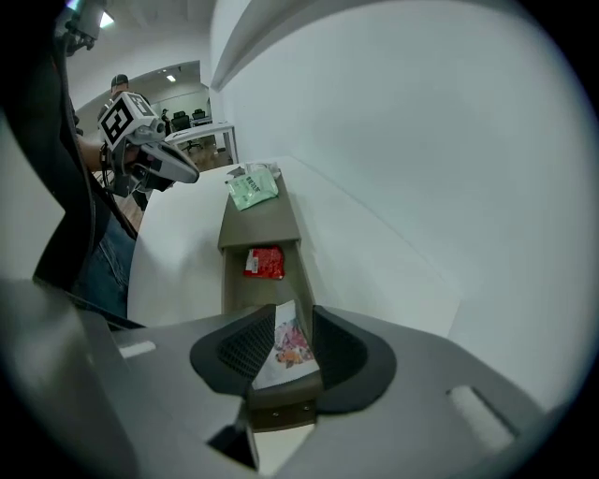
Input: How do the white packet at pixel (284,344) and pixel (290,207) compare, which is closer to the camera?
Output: white packet at pixel (284,344)
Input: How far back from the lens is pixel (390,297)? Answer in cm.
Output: 21.4
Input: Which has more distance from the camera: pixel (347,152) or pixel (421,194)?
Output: pixel (347,152)
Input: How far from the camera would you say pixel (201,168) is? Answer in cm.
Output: 221.8
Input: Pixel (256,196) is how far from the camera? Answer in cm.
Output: 24.6
